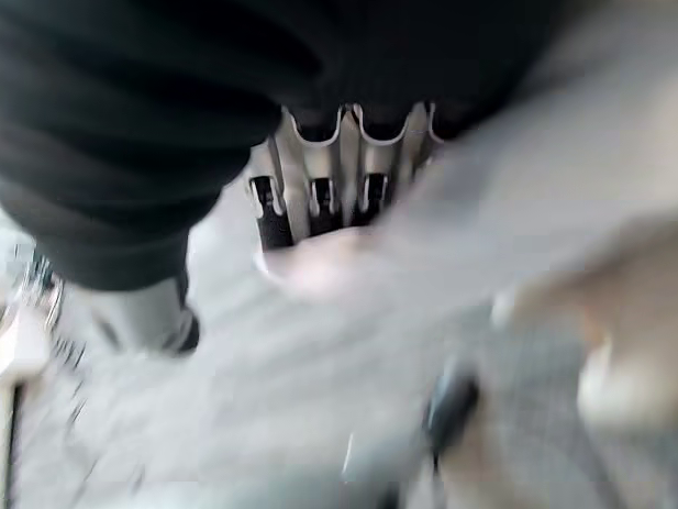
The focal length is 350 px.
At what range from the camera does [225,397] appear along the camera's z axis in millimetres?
992

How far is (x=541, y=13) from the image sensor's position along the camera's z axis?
0.09 m

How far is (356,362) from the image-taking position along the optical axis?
84.9cm

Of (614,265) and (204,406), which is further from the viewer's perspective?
(204,406)

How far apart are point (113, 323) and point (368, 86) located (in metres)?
0.18

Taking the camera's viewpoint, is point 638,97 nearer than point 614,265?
Yes

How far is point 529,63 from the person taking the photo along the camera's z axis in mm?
90

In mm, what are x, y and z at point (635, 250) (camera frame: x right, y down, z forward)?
(124, -2, 152)

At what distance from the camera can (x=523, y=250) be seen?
0.12 meters

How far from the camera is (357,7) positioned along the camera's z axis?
0.07 metres

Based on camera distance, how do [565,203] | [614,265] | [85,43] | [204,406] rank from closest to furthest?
[85,43], [565,203], [614,265], [204,406]

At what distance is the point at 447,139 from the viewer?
0.397 ft

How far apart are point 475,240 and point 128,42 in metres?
0.12

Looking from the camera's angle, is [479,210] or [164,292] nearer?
[479,210]

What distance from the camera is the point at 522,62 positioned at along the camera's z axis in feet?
0.29

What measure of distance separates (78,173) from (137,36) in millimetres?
51

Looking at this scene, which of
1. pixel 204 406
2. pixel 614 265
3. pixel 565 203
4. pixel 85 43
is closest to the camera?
pixel 85 43

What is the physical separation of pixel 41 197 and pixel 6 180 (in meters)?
0.01

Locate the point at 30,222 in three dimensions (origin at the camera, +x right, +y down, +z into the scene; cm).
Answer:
(-11.9, -1.2, 12.9)

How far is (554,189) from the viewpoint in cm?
11.2

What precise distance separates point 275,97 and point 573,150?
0.09 m

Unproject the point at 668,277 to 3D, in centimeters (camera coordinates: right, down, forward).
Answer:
(13.6, 1.0, 14.9)

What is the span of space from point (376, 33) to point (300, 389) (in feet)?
2.99
